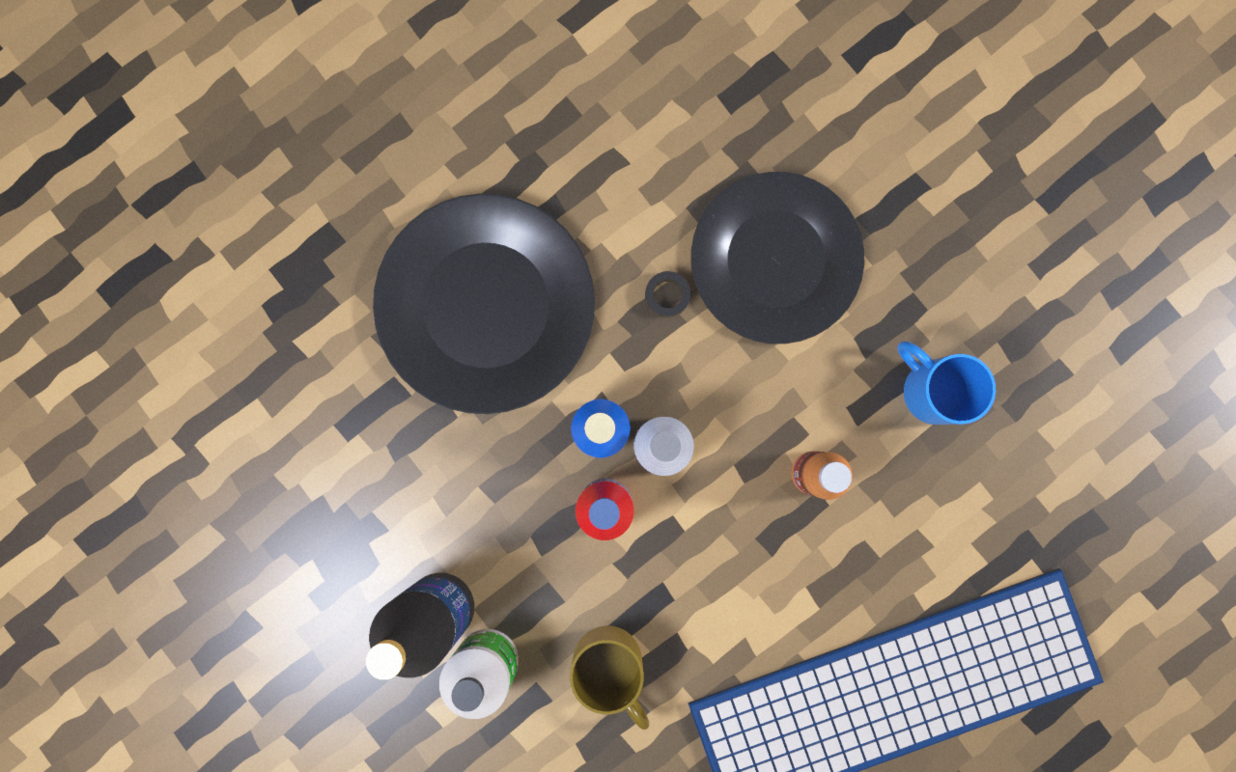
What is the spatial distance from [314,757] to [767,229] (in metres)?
0.767

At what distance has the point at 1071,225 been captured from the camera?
1274mm

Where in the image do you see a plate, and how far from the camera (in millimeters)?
(777,258), 1268 millimeters

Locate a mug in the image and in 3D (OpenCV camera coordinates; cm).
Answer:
(948, 387), at (36.6, 0.2, 126.2)

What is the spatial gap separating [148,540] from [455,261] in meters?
0.458

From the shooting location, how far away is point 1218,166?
1277 mm

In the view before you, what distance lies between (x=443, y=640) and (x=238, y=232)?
0.531m

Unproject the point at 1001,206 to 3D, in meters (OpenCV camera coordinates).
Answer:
(0.430, -0.202, 1.275)

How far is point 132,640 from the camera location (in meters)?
1.255

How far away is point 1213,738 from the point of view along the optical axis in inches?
49.20

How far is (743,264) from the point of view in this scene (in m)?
1.268

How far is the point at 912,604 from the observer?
4.121ft

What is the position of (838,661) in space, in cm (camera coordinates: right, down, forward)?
(24.0, 29.9, 123.6)

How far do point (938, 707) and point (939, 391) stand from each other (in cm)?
34.5

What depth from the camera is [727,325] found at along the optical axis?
4.117ft

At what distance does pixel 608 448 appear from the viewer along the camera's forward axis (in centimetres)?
115.6
